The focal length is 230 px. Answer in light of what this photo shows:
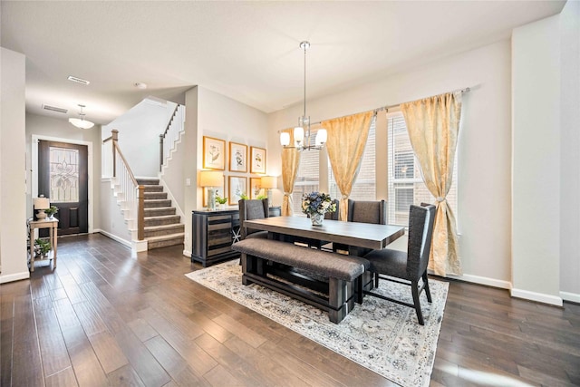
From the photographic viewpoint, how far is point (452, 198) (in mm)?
3119

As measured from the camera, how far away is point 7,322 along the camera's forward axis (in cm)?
203

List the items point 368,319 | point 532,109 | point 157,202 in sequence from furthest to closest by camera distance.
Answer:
point 157,202 > point 532,109 > point 368,319

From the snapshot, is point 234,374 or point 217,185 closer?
point 234,374

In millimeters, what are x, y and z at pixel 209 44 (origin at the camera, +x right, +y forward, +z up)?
(-988, 2838, 1830)

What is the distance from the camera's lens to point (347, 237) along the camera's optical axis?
2150mm

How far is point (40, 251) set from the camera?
3559 mm

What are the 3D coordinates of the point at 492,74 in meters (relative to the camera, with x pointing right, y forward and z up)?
(2.52, 2.86, 1.48)

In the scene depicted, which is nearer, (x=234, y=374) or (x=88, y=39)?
(x=234, y=374)

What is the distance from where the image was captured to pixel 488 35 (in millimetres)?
2709

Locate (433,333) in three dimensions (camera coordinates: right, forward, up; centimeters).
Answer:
(119, 191, -116)

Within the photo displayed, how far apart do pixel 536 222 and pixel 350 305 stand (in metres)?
2.24

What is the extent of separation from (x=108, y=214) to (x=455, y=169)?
7.41 m

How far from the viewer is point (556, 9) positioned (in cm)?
233

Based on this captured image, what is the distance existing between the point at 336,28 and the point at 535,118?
7.78 ft

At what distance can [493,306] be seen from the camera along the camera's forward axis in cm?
236

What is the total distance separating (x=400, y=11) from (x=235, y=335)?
134 inches

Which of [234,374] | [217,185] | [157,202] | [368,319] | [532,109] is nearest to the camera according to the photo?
[234,374]

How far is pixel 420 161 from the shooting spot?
324 centimetres

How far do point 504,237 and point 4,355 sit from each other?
15.7 ft

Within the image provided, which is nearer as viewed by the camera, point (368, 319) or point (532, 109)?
point (368, 319)

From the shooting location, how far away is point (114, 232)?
5.51m

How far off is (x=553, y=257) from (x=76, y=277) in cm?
567
